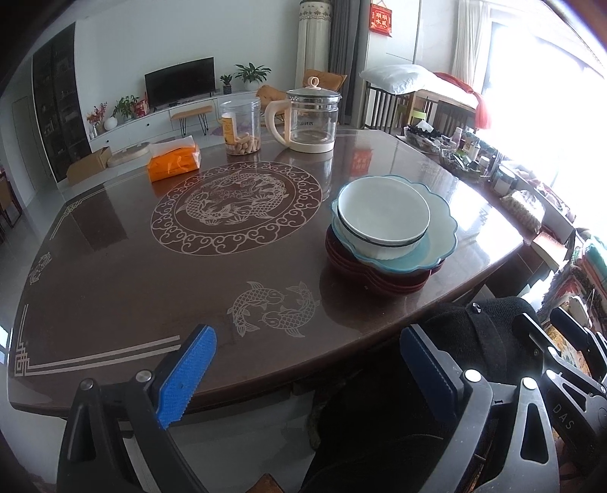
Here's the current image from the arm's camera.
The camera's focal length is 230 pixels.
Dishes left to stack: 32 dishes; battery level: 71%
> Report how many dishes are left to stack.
32 dishes
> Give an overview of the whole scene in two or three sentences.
A dark, glossy table with pale decorative patterns fills much of a bright living space, holding stacked dishes, a clear pitcher, a jar and an orange packet. Behind it are a television on a long white cabinet, some plants and a dark shelving unit. Two gripper jaws with blue pads reach in from the bottom of the view.
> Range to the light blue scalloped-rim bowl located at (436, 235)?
27.2 centimetres.
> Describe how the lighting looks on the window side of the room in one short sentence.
The window on the right is overexposed and washed out to white.
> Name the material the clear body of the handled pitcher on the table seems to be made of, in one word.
Glass
